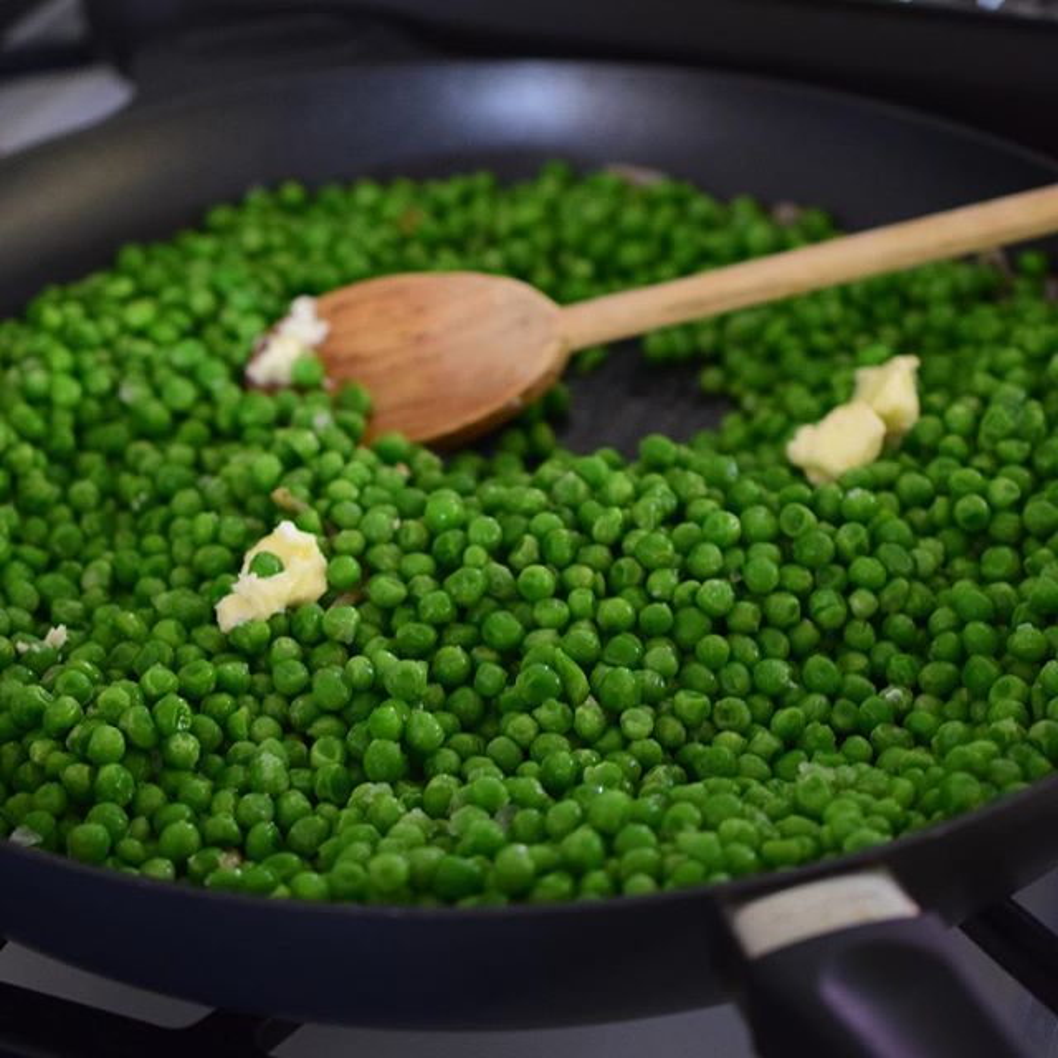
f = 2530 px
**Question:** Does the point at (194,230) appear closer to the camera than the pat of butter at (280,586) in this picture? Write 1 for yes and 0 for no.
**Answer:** 0

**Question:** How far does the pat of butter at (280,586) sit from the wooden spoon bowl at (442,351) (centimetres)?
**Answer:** 10.5 cm.

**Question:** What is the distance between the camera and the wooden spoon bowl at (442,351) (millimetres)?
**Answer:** 656 mm.

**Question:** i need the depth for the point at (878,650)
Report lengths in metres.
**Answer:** 0.571 m.

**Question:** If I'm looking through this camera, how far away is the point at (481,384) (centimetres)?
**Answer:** 64.9 cm.

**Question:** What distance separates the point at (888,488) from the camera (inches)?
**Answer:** 24.0 in.

